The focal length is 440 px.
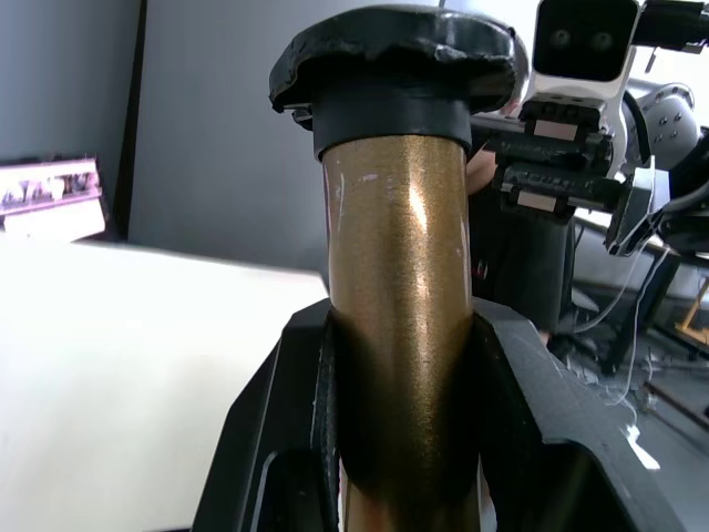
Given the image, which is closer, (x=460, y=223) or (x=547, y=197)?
(x=460, y=223)

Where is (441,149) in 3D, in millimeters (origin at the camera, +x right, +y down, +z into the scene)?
(15, -20, 74)

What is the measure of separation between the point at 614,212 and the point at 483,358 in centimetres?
15.3

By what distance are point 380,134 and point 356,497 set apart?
0.063 metres

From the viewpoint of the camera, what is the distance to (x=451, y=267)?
76 mm

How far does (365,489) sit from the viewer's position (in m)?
0.076

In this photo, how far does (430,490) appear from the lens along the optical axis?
74 millimetres

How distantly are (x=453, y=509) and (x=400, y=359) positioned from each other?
0.028m

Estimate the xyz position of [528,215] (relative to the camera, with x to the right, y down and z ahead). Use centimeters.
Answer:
(8.5, -2.4, 21.4)

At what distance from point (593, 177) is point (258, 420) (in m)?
0.191

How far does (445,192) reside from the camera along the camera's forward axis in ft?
0.245

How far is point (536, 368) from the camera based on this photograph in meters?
0.065

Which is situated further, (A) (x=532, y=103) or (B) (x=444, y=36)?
(A) (x=532, y=103)

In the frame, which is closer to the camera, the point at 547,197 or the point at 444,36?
the point at 444,36

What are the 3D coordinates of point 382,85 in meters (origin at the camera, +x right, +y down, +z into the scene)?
(0.004, -0.029, 0.071)

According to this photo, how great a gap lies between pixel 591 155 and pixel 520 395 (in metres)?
0.171

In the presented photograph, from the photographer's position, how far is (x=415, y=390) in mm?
73

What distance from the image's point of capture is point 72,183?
912 millimetres

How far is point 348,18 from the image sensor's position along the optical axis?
0.217 feet

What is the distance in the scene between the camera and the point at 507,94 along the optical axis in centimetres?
7.9

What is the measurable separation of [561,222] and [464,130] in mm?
153
